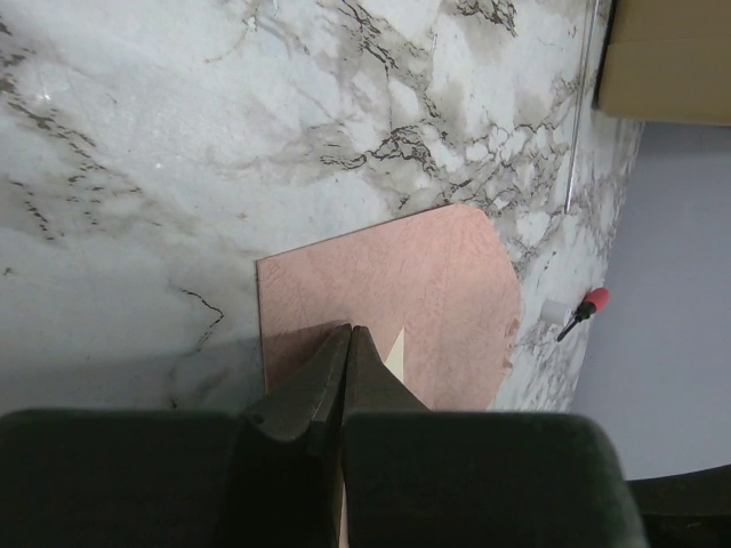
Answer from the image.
I'd like to know the distance between the envelope at (x=400, y=297) and the narrow pale-yellow strip at (x=395, y=348). Reply in plain English. Answer: Estimated: 2.3 cm.
Can you tell how far the envelope at (x=400, y=297) is from the camera? Reply in plain English. Answer: It's about 17.9 cm away.
Need depth of the narrow pale-yellow strip at (x=395, y=348) from the camera. Reply in plain English. Answer: That's 18.6 cm.
For my depth test, please say which of pixel (x=643, y=346) and pixel (x=142, y=130) is the farther object. Reply in plain English. Answer: Pixel (x=643, y=346).
Find which of pixel (x=587, y=458) and pixel (x=222, y=395) lies farther from the camera. Reply in plain English. Answer: Pixel (x=222, y=395), by depth.
What depth would a depth sensor at the camera report for pixel (x=246, y=215)? Reply in plain English. Answer: About 11.0 cm.
